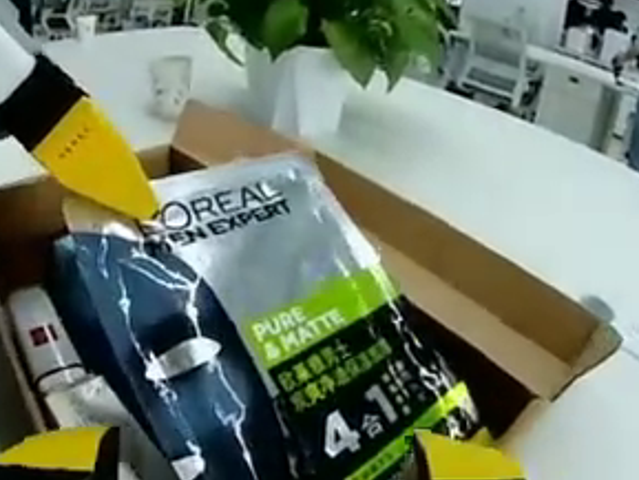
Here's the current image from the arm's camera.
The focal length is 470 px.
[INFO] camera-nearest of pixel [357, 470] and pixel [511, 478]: pixel [511, 478]
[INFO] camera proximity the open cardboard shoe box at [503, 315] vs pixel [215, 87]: the open cardboard shoe box at [503, 315]
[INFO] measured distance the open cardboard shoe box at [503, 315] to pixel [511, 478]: 25.4cm
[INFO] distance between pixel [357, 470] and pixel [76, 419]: 10.5cm
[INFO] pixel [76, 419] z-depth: 15.1cm
